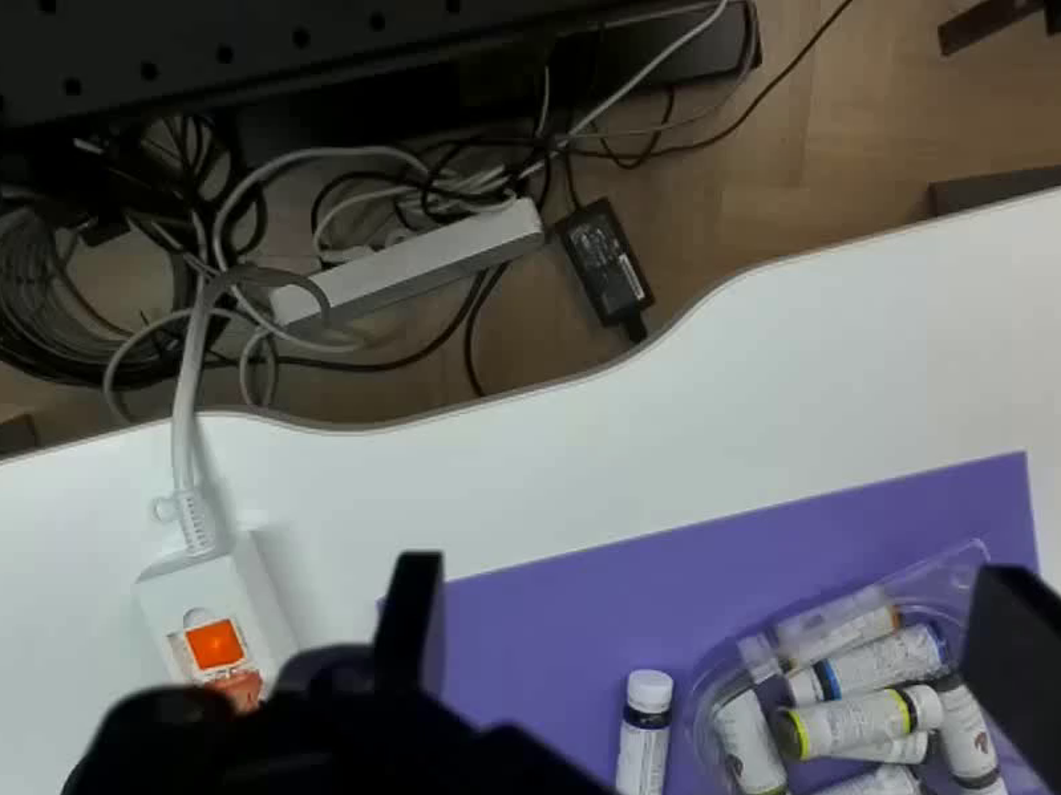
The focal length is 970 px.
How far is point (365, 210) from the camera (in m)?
1.10
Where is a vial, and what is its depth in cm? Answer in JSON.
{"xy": [874, 718], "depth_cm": 46.3}
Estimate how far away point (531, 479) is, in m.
0.47
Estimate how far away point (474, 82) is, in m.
1.06
